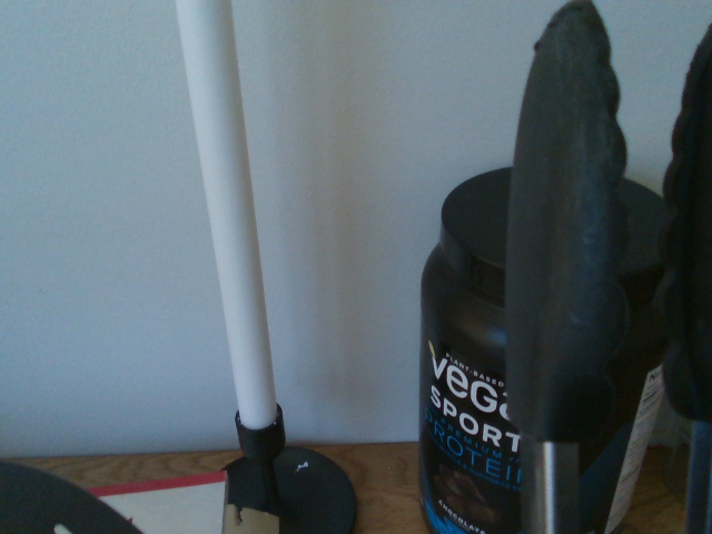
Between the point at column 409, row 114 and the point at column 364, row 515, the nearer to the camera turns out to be the point at column 409, row 114.
